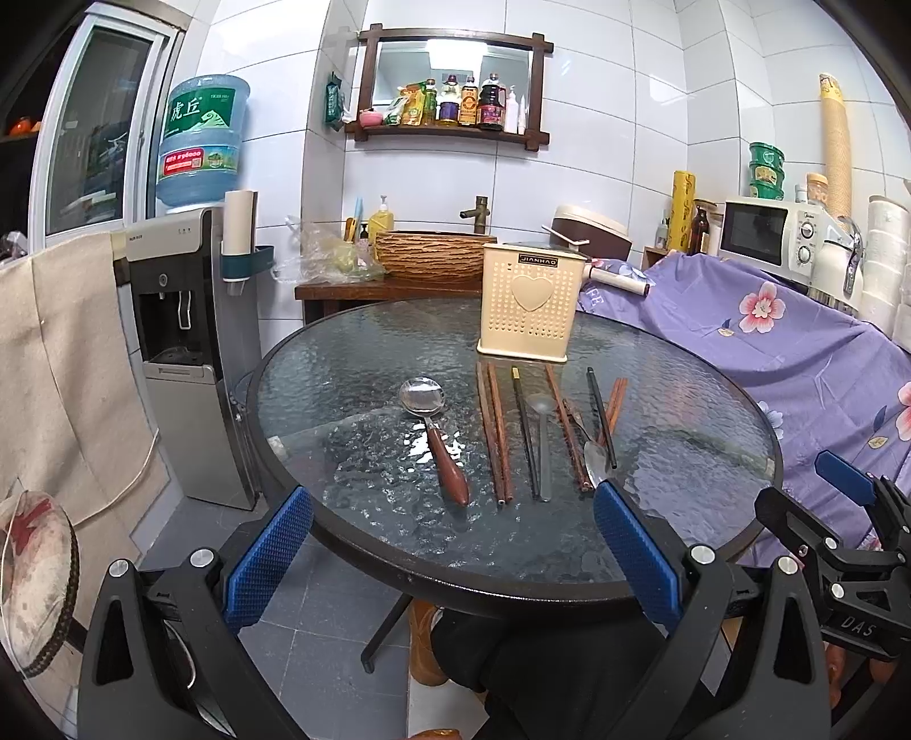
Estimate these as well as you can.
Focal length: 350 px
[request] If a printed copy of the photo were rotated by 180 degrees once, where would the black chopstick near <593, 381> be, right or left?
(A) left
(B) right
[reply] A
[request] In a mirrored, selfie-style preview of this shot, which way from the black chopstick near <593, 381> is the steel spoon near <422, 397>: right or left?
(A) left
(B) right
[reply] B
